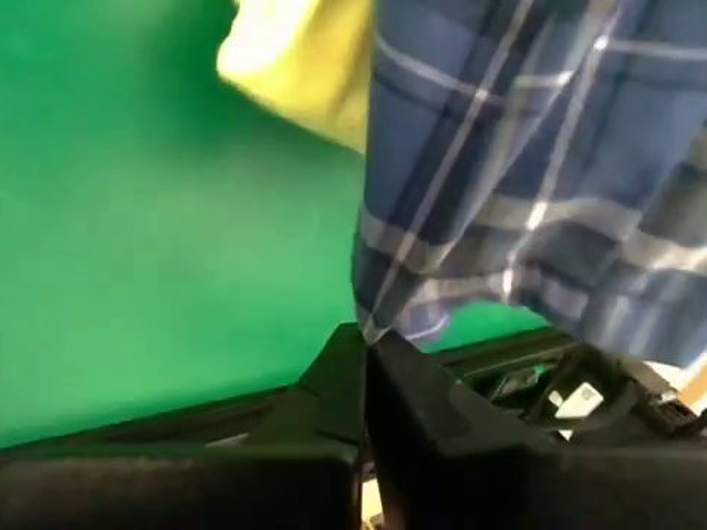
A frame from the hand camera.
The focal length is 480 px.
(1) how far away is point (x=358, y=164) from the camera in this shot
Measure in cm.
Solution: 14.4 cm
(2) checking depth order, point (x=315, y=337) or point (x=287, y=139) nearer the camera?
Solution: point (x=287, y=139)
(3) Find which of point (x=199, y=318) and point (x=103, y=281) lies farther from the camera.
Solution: point (x=199, y=318)
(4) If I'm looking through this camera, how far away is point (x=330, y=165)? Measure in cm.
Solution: 13.9 cm
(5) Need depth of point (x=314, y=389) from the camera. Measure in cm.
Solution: 6.9 cm
